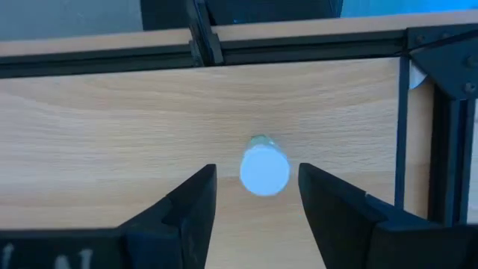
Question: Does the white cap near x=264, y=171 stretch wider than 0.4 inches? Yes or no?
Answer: yes

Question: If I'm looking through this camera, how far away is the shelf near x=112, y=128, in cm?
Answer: approximately 19.1 centimetres

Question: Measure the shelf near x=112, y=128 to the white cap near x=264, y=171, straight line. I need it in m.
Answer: approximately 0.133 metres

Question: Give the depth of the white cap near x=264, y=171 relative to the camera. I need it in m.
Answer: approximately 0.127 metres

